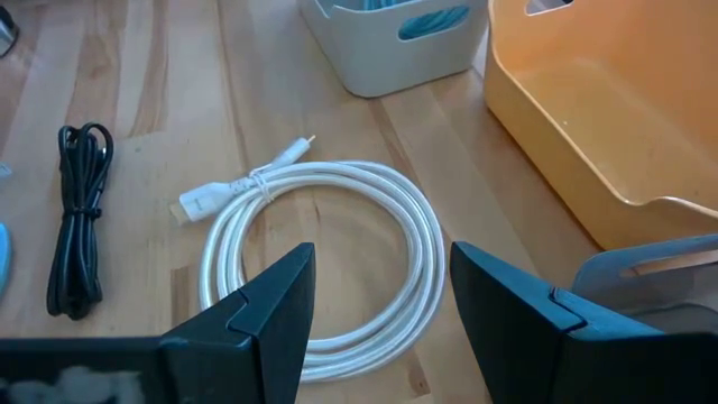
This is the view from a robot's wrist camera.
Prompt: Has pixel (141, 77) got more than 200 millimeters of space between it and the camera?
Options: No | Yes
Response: Yes

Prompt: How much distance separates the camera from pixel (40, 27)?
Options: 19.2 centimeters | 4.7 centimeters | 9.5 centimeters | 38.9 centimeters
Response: 38.9 centimeters

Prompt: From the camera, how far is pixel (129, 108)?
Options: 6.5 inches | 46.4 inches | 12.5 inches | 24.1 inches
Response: 12.5 inches

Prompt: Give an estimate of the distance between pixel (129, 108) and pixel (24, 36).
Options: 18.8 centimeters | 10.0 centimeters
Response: 18.8 centimeters

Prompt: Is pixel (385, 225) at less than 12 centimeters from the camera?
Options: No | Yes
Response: No

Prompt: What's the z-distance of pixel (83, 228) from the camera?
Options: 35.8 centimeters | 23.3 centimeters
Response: 23.3 centimeters

